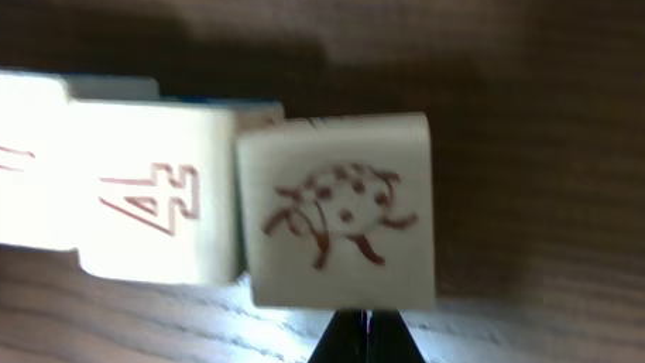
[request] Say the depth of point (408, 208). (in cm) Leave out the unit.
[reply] 7
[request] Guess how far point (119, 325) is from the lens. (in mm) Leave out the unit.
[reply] 121
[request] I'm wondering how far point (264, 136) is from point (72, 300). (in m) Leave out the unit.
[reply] 0.08
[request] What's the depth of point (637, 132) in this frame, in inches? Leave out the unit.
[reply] 3
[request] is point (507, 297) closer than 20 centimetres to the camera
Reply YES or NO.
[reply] YES
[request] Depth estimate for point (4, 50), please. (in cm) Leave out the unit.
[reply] 11
